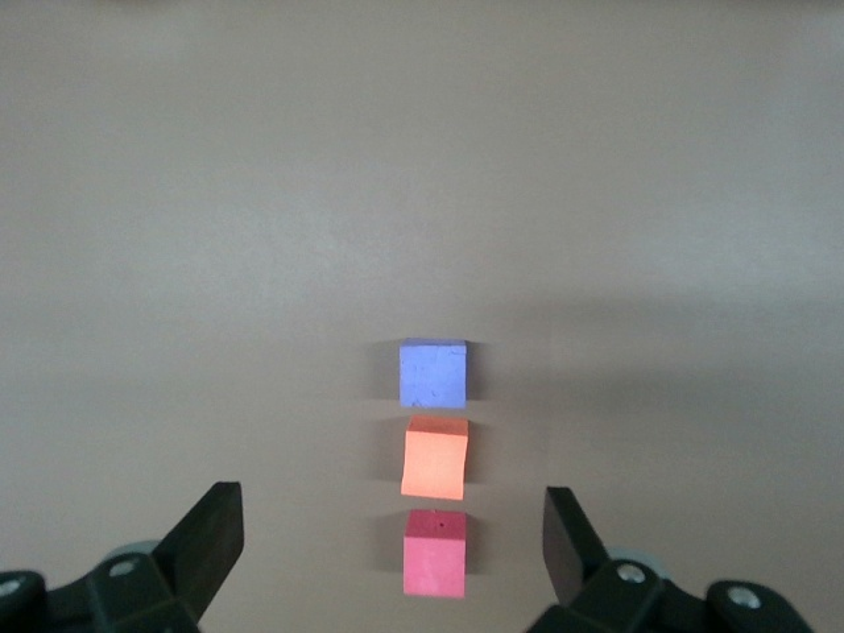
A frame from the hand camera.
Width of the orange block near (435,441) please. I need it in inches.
Close to 2.2 in.
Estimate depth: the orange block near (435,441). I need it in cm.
48.7 cm.
